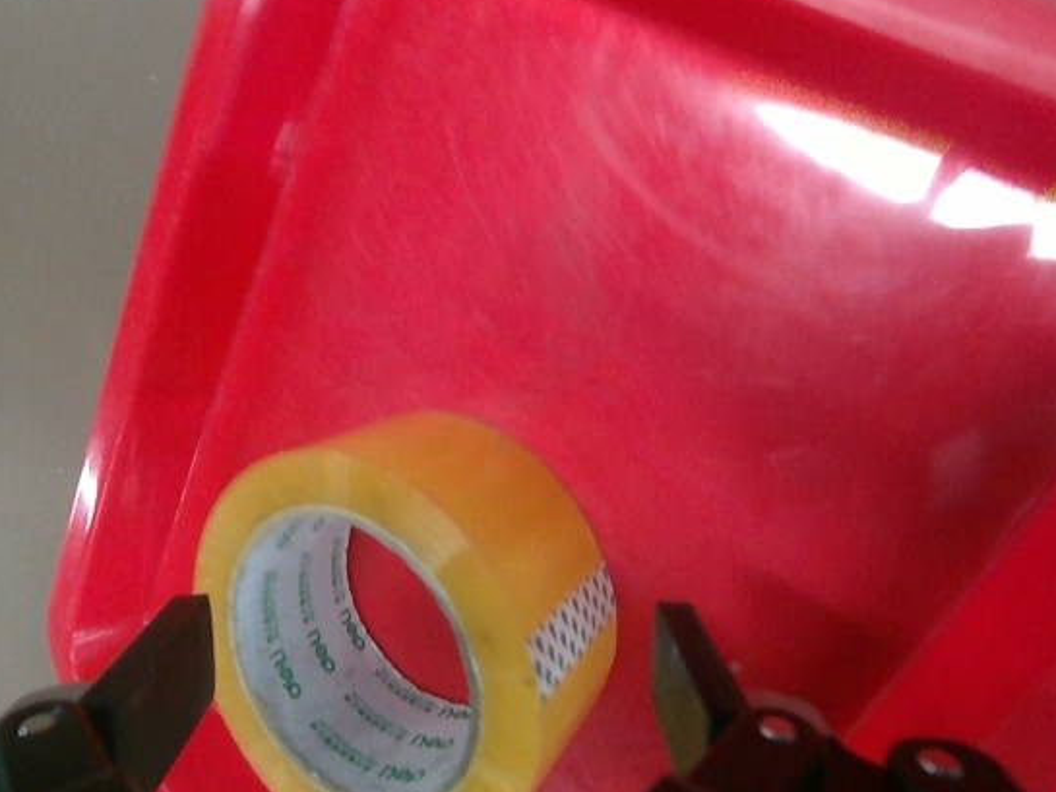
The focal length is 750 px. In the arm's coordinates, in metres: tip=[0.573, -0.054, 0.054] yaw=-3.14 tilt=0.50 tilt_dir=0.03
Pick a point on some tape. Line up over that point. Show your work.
Tape: at (444, 498)
Going straight down, the gripper lands at: (455, 605)
Error right in the picture ~ -0.006 m
Error up in the picture ~ 0.022 m
Picture right, in the arm's axes = (cos(yaw), sin(yaw)) = (cos(-3.14), sin(-3.14)) = (-1.000, -0.002)
Picture up, in the arm's axes = (-sin(yaw), cos(yaw)) = (0.002, -1.000)
Move = error right * picture right + error up * picture up = -0.006 * (-1.000, -0.002) + 0.022 * (0.002, -1.000) = (0.006, -0.022) m
Target = tip + move = (0.573, -0.054) + (0.006, -0.022) = (0.579, -0.076) m
Distance to move = sqrt(0.006**2 + (-0.022)**2) = 0.023 m
Lined up already (within 0.02 m)? 0.023 >= 0.02, so no
